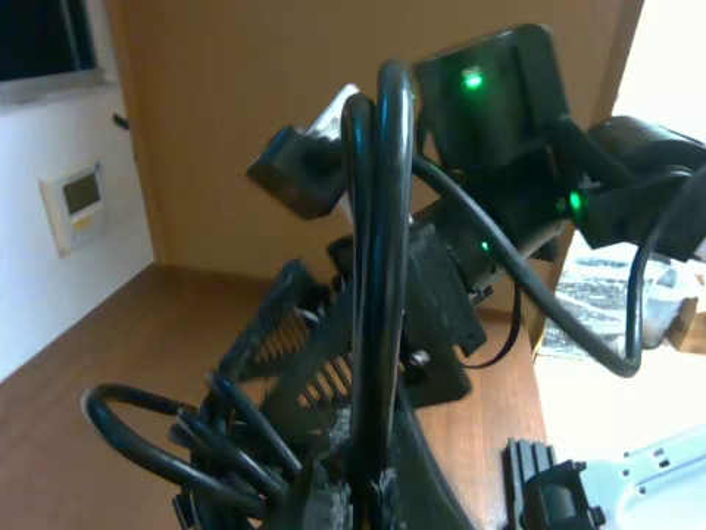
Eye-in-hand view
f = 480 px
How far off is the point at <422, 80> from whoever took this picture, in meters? About 0.244 meters from the camera.
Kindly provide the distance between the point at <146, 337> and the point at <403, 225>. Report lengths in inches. Roughly 33.8 inches.
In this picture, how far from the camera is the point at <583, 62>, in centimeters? I'd estimate 71.3 centimeters.
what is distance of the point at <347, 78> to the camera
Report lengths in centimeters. 81.1 centimeters.
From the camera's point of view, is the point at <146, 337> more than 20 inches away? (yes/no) Yes
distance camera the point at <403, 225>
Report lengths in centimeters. It's about 7.2 centimeters away.
